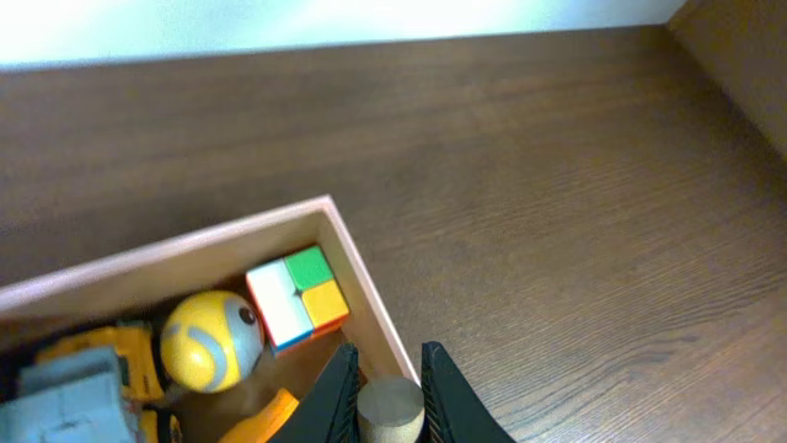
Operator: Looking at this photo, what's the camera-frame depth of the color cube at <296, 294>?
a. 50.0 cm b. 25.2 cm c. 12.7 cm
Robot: b
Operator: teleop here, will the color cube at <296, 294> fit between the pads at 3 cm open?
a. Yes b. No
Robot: b
